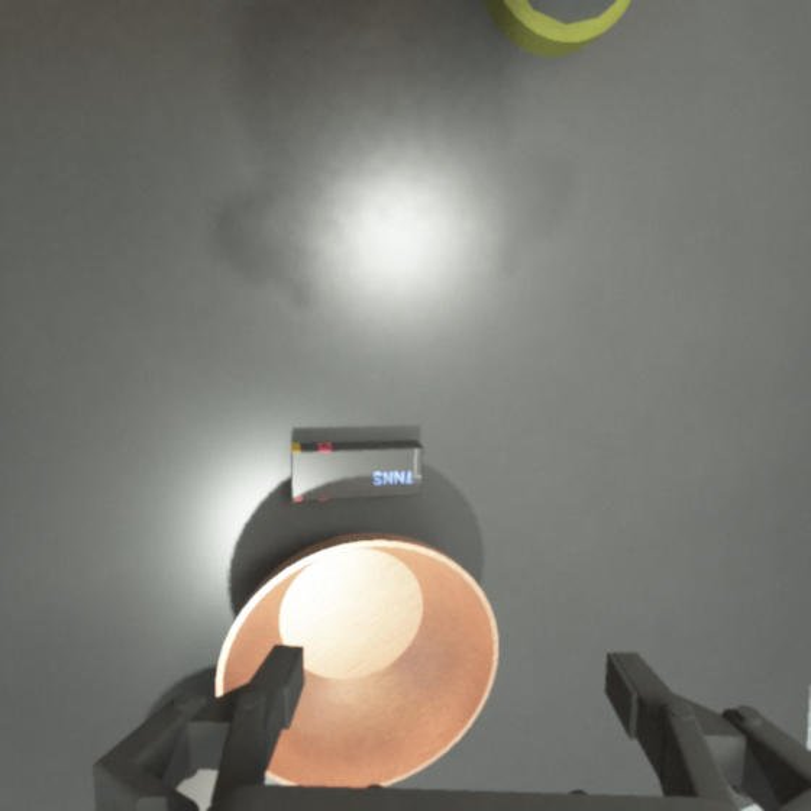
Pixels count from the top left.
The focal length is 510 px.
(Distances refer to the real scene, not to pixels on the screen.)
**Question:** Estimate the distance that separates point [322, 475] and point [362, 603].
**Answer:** Approx. 9.4 centimeters

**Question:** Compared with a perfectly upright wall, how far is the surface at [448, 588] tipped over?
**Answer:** Approx. 33 deg

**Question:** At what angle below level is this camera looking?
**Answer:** Approx. 73 deg

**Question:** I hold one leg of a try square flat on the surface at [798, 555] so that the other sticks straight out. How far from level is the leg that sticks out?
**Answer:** Approx. 90 deg

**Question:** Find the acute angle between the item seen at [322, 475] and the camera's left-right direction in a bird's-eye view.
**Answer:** Approx. 2 deg

